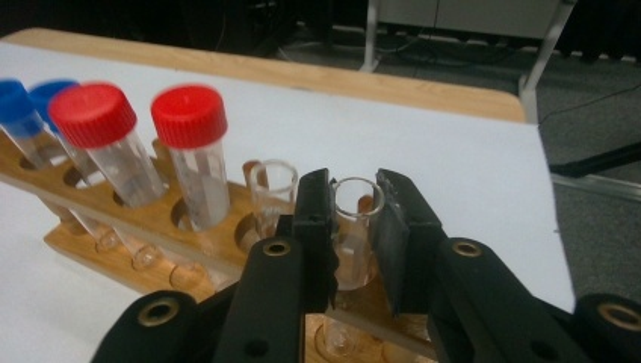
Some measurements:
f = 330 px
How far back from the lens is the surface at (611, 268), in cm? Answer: Its depth is about 88.5 centimeters.
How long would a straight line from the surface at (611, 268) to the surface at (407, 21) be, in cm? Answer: That's roughly 122.4 centimeters.
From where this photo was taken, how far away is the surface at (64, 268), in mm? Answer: 208 millimeters, roughly.
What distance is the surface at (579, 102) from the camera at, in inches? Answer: Close to 56.4 inches.
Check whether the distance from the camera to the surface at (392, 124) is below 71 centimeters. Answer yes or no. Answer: Yes.
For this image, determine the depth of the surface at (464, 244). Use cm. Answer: About 7.1 centimeters from the camera.
